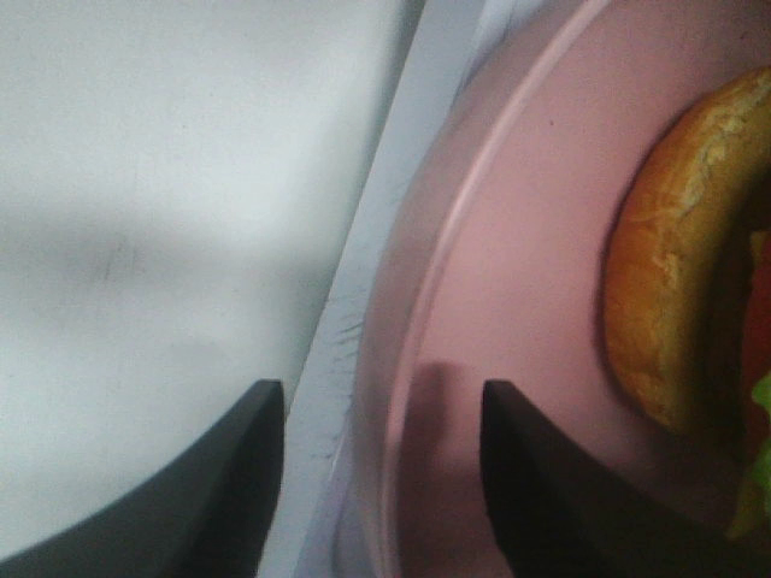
Q1. Does the burger at pixel <675, 266> appear on the left or right relative to the tool tip? Reply in plain English.
A1. With the gripper as reference, the burger at pixel <675, 266> sits to the right.

Q2. how far sideways is the salmon-pink plate at pixel <518, 241> from the tool tip
Reply in plain English.
A2. The TCP must translate sideways to align with the salmon-pink plate at pixel <518, 241>, by 0.036 m right.

Q3. how far do the fingers have to go forward to get to the salmon-pink plate at pixel <518, 241>
Reply in plain English.
A3. In the pointing direction, the distance still to close between the jaws and the salmon-pink plate at pixel <518, 241> is 0.051 m.

Q4. Camera distance of the burger at pixel <675, 266>? Reply in plain English.
A4. The burger at pixel <675, 266> sits 0.166 m from the camera.

Q5. In the gripper's own coordinates, how far up or down is the burger at pixel <675, 266> from its approach axis? Reply in plain English.
A5. Aligning the fingers with the burger at pixel <675, 266>, as seen in the wrist camera, takes a vertical move of 0.013 m up.

